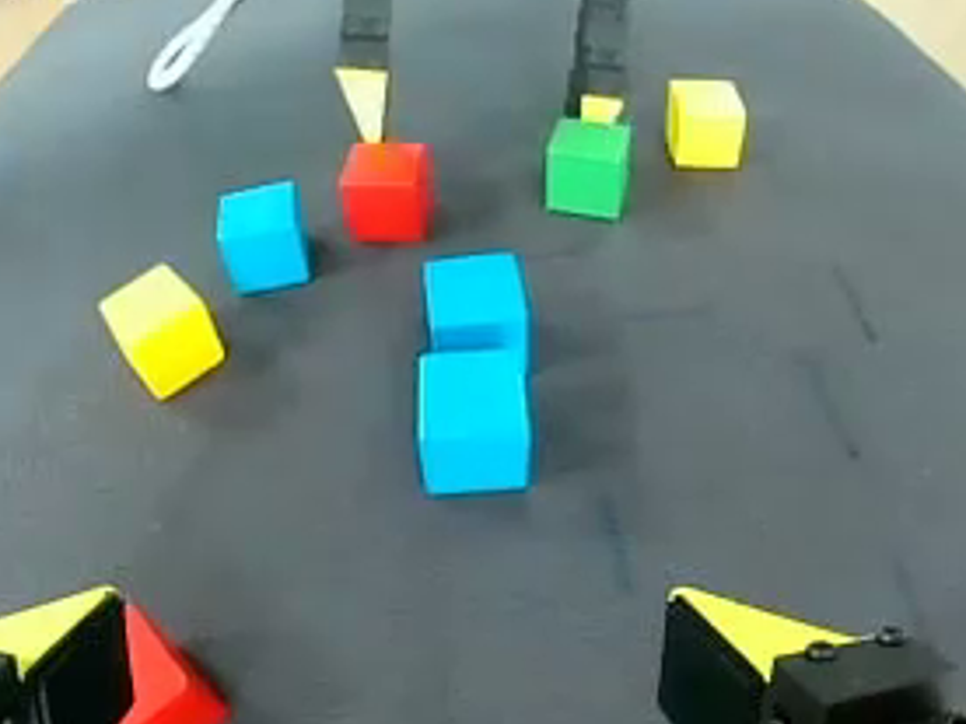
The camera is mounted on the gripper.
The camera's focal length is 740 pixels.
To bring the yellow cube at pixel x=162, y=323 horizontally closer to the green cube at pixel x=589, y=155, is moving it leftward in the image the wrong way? yes
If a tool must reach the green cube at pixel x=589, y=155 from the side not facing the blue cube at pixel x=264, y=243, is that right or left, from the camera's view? right
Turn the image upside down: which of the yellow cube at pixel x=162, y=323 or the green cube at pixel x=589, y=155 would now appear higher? the yellow cube
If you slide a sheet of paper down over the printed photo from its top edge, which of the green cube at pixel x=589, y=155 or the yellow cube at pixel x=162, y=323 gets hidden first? the green cube
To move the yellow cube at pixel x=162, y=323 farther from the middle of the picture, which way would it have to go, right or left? left
